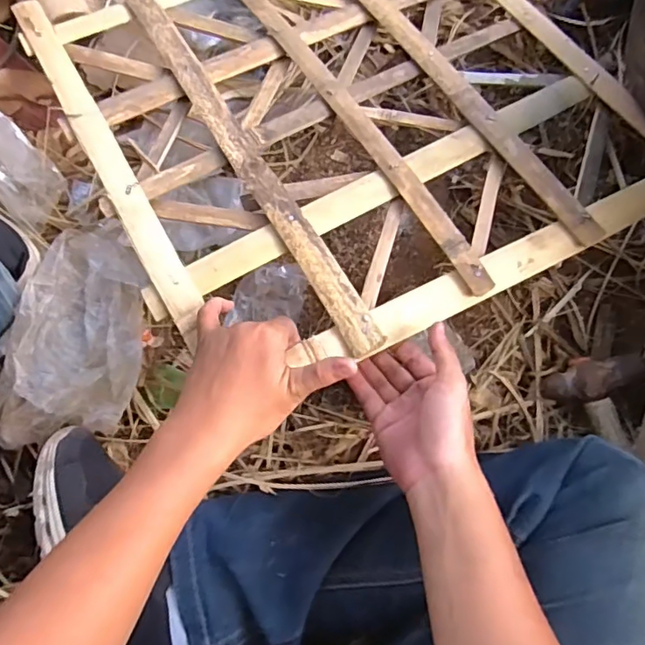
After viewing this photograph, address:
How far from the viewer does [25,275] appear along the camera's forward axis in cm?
57.3

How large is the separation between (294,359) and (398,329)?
0.092m

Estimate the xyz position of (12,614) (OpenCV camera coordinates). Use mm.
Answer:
(-167, 156, 309)

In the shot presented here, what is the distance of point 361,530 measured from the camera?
0.486 metres

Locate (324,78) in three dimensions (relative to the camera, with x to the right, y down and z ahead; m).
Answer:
(0.002, -0.259, 0.558)

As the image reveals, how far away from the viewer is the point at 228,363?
15.60 inches

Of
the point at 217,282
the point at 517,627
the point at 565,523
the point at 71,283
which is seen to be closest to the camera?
the point at 517,627

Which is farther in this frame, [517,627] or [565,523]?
[565,523]

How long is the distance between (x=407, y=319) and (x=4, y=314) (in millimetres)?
416

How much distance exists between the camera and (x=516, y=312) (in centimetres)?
57.1

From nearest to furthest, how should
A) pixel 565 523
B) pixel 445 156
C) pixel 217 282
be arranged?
pixel 565 523 < pixel 217 282 < pixel 445 156

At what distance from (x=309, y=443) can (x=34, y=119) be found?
0.511 metres

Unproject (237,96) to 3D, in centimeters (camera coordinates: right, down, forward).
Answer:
(-10.2, -27.0, 63.0)

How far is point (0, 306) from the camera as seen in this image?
21.99 inches

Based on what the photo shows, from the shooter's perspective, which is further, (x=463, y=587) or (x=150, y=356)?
(x=150, y=356)

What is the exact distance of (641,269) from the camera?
21.80 inches

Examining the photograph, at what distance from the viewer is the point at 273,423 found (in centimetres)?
39.3

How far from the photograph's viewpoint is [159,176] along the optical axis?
1.701ft

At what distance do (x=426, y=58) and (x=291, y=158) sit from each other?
0.600ft

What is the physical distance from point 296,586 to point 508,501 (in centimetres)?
18.9

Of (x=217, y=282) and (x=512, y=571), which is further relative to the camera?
(x=217, y=282)

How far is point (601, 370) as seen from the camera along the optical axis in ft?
1.764

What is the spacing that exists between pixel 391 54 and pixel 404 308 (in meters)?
0.368
